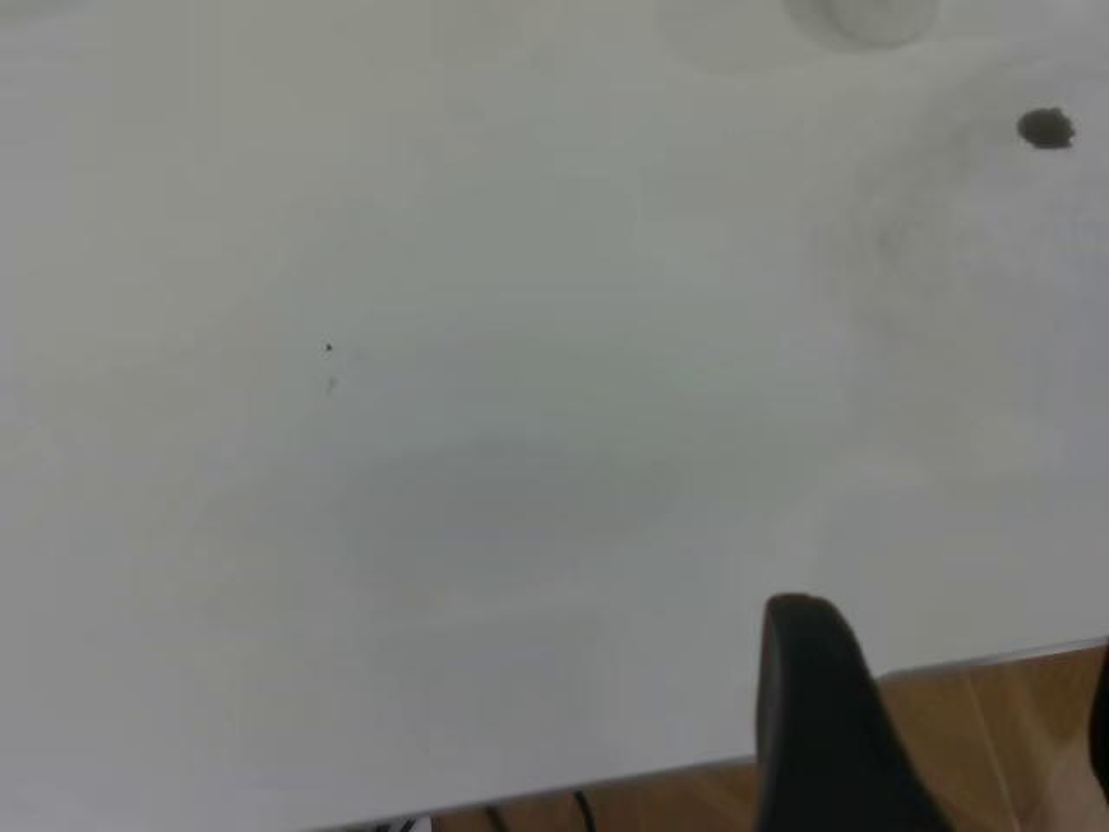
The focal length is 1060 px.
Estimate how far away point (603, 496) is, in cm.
51.3
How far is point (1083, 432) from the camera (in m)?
0.520
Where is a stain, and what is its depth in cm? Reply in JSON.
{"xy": [1045, 129], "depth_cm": 59.9}
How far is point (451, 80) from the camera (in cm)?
62.9
